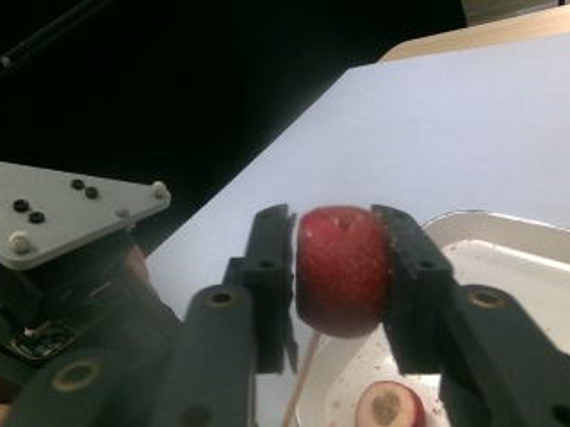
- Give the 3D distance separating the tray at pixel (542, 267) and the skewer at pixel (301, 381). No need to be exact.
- about 14 centimeters
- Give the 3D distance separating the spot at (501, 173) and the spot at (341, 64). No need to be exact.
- about 107 centimeters
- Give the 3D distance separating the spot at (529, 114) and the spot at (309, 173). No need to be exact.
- about 21 centimeters
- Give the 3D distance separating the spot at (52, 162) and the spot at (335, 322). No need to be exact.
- about 109 centimeters
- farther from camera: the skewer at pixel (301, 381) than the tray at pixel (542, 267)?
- yes
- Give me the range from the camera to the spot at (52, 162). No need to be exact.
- about 98 centimeters
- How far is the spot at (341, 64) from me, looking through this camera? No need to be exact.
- about 122 centimeters
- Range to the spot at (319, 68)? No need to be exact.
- about 120 centimeters
